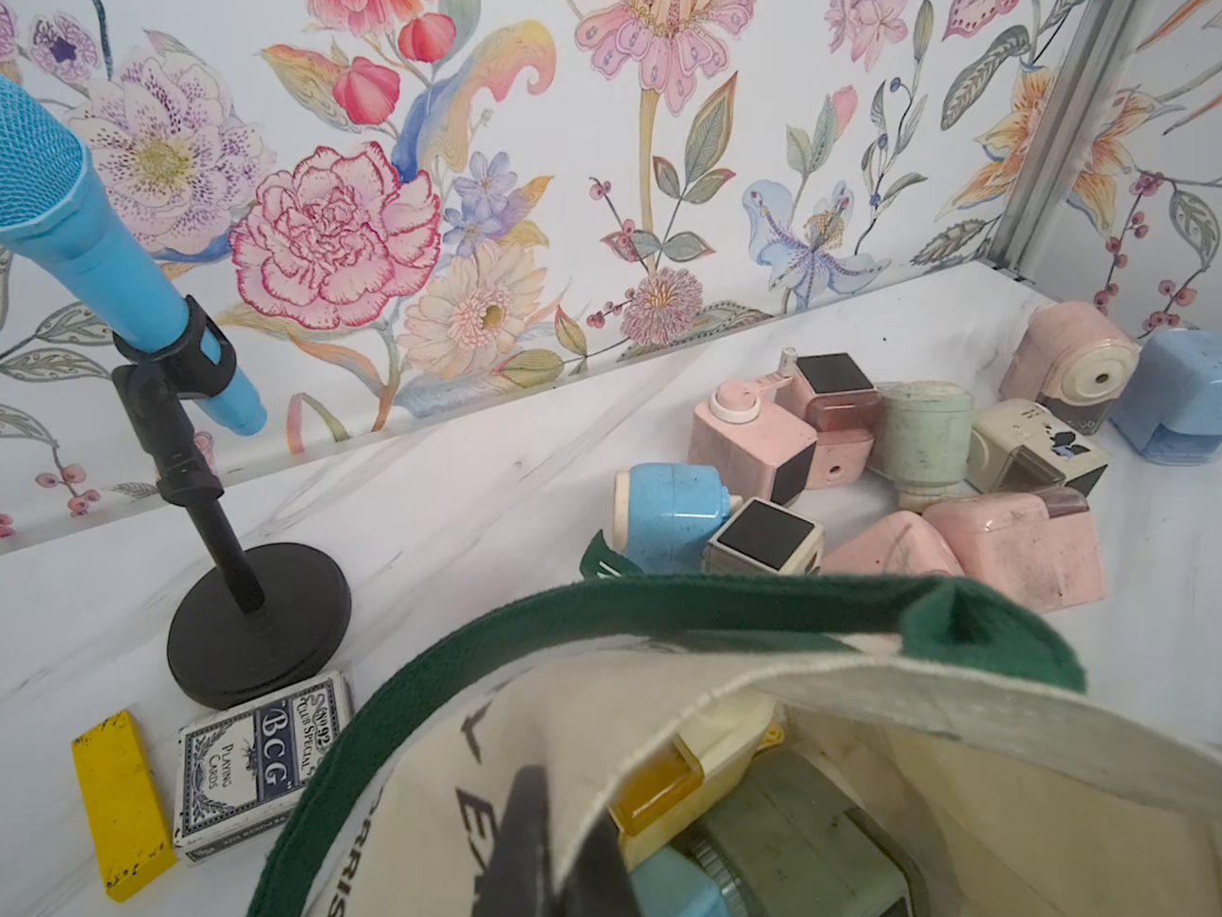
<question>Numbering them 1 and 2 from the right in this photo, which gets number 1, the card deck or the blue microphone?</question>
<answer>the card deck</answer>
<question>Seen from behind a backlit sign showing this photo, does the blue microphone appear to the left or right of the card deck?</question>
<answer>right</answer>
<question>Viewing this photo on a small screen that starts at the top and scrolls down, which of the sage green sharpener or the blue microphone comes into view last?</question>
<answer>the sage green sharpener</answer>
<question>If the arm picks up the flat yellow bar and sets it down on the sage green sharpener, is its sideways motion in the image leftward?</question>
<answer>no</answer>
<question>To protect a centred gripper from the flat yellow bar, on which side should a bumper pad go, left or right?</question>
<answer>left</answer>
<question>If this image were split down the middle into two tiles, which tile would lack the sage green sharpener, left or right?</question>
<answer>left</answer>
